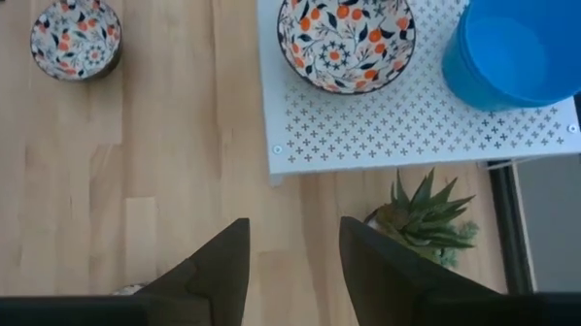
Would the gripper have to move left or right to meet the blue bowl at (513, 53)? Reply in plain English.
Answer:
I'm going with right.
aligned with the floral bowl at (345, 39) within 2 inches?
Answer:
No
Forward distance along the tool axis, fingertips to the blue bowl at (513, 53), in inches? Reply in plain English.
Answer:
Close to 9.6 inches.
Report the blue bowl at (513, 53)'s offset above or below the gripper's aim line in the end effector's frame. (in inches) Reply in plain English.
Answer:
Looks like 2.4 inches up.
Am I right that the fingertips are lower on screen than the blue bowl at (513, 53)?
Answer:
Yes.
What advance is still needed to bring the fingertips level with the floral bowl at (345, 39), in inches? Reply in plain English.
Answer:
10.0 inches in the pointing direction.
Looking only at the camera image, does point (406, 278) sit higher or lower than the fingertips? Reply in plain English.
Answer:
Point (406, 278) is lower in the camera image.
